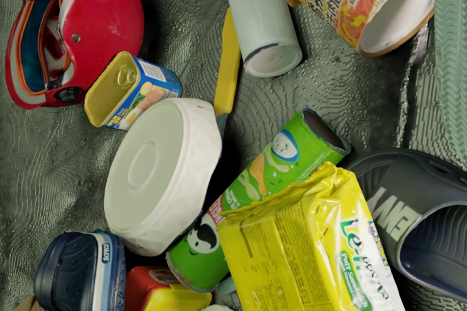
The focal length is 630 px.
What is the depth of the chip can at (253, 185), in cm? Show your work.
Edges: (329, 126), (177, 279)
True size across the view ≈ 23.8 cm
Size in pixels = sqrt((329 - 177)^2 + (279 - 126)^2) = 216 px
Depth = focal length * true size / size in pixels = 630 * 23.8 / 216 = 69.4 cm
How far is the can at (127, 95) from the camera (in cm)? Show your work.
Edges: (90, 122), (171, 70)
True size across the view ≈ 12.5 cm
Size in pixels = sqrt((171 - 90)^2 + (122 - 70)^2) = 96 px
Depth = focal length * true size / size in pixels = 630 * 12.5 / 96 = 82.0 cm
